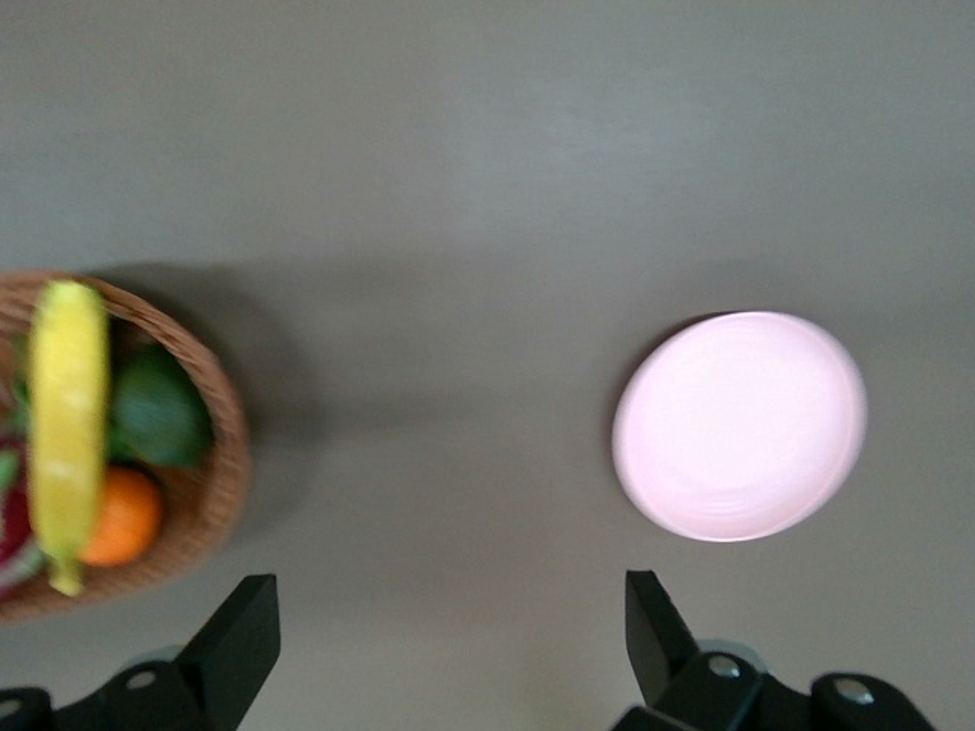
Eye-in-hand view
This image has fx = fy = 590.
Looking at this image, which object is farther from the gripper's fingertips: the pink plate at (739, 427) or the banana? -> pink plate
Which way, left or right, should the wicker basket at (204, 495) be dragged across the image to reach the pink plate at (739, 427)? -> right
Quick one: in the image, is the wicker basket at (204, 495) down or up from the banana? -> down
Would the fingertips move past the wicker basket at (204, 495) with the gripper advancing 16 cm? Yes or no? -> No
